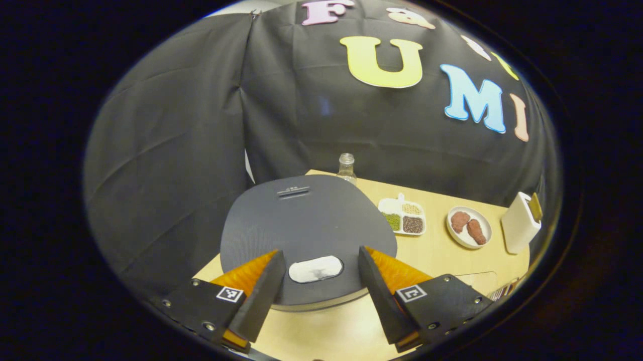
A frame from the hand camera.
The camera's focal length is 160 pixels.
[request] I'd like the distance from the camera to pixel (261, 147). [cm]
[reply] 78.4 centimeters
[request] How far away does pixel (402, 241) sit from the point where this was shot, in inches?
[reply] 15.7 inches
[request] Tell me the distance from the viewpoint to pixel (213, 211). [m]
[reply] 0.688 meters
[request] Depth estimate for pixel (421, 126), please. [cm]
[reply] 53.1 centimeters
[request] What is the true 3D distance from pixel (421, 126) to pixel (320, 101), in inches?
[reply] 17.5 inches
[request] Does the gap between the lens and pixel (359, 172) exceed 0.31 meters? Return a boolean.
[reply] true
